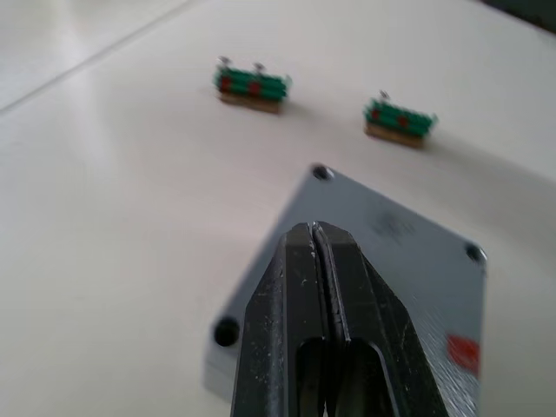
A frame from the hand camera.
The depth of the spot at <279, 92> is 23.0 centimetres.
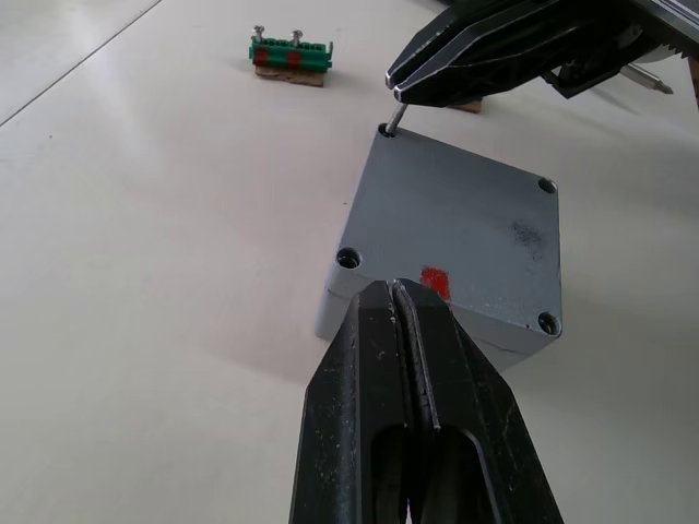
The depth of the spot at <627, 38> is 13.6 centimetres.
